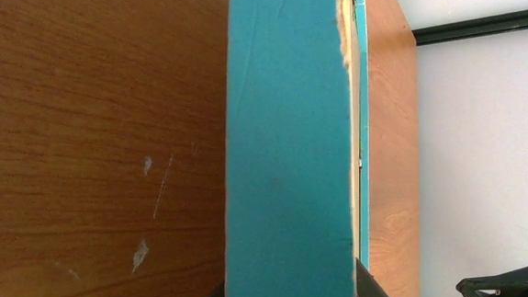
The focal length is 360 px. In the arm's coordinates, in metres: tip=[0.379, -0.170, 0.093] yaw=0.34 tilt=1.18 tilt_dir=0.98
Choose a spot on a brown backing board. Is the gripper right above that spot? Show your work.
Brown backing board: at (113, 14)
Where the gripper would land: (98, 258)
Error right in the picture ≈ -0.004 m
Error up in the picture ≈ 0.096 m
Picture right, in the arm's axes = (cos(yaw), sin(yaw)) = (cos(0.34), sin(0.34)) = (0.943, 0.333)
Picture up, in the arm's axes = (-sin(yaw), cos(yaw)) = (-0.333, 0.943)
Move = error right × picture right + error up × picture up = -0.004 × (0.943, 0.333) + 0.096 × (-0.333, 0.943) = (-0.036, 0.089) m
Target = tip + move = (0.379, -0.170) + (-0.036, 0.089) = (0.343, -0.081) m
Length of the move = √((-0.036)² + 0.089²) = 0.096 m
Lined up (within 0.02 m)? 0.096 ≥ 0.02, so no
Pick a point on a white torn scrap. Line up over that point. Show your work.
White torn scrap: at (141, 253)
Where the gripper would land: (98, 258)
Error right in the picture ≈ 0.020 m
Error up in the picture ≈ -0.001 m
Picture right, in the arm's axes = (cos(yaw), sin(yaw)) = (cos(0.34), sin(0.34)) = (0.943, 0.333)
Picture up, in the arm's axes = (-sin(yaw), cos(yaw)) = (-0.333, 0.943)
Move = error right × picture right + error up × picture up = 0.020 × (0.943, 0.333) + (-0.001) × (-0.333, 0.943) = (0.019, 0.006) m
Target = tip + move = (0.379, -0.170) + (0.019, 0.006) = (0.398, -0.164) m
Length of the move = √(0.019² + 0.006²) = 0.01992 m
Lined up before moving (within 0.02 m)? 0.01992 < 0.02, so yes
